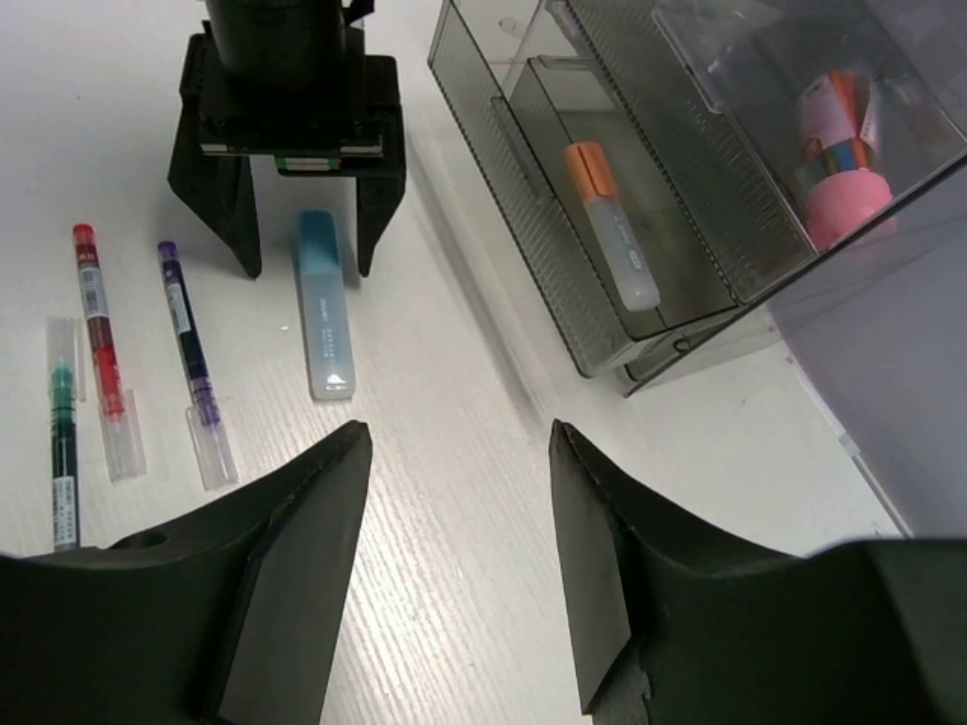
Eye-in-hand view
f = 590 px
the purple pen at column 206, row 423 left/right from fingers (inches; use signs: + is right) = -5.2
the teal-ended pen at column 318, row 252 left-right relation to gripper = left
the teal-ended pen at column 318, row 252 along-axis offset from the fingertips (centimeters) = 18.9
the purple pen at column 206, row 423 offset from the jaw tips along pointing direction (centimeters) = 8.3
